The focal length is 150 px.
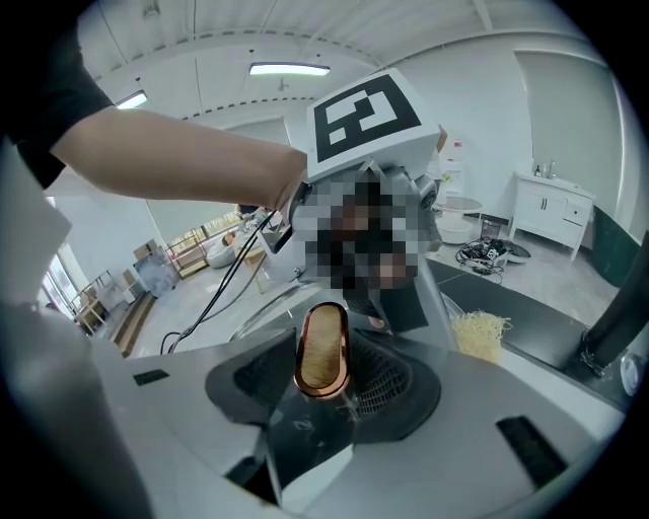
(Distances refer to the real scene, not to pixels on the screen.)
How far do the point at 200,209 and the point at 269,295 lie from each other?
273.8 cm

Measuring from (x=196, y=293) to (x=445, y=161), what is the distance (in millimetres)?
4100

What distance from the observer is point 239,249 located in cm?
146.9

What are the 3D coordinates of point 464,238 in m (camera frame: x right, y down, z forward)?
(1.486, -0.197, 1.281)

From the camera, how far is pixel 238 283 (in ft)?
5.897

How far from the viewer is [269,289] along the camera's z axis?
154.8 centimetres

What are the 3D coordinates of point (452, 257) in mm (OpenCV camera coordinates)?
(1248, 6, 1236)

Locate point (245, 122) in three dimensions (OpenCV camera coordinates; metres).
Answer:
(-1.687, -2.919, 2.451)

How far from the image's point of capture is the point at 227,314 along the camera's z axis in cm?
133.5

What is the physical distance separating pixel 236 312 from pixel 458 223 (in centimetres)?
259.0

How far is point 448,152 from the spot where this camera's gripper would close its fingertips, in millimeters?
2729

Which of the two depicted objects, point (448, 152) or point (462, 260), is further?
point (448, 152)

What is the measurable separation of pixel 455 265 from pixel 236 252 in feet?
7.008

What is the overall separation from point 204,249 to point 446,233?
397.3 centimetres

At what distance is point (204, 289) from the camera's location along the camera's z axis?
1881 mm

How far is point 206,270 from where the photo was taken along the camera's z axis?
2.485 metres

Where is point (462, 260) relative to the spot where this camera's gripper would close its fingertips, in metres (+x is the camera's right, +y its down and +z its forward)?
(1.310, -0.028, 1.047)

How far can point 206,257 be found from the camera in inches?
95.19

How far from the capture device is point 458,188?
5.296 ft

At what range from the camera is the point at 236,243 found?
1.578 meters

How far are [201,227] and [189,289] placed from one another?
1.469m
